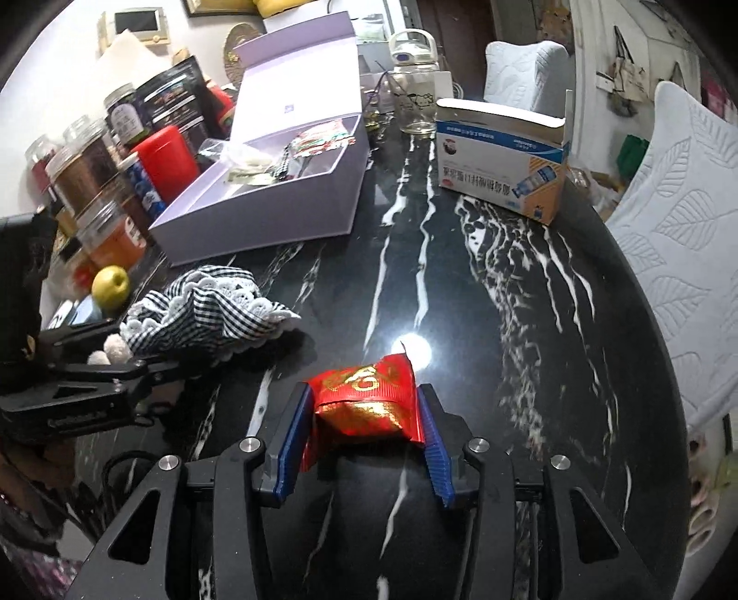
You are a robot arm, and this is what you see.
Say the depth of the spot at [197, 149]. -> Somewhere near 0.39 m.
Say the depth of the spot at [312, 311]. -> Somewhere near 0.19 m.
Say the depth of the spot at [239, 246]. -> Somewhere near 0.25 m.
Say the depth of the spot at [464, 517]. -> Somewhere near 0.10 m.
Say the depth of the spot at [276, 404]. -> Somewhere near 0.15 m.
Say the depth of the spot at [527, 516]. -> Somewhere near 0.09 m.
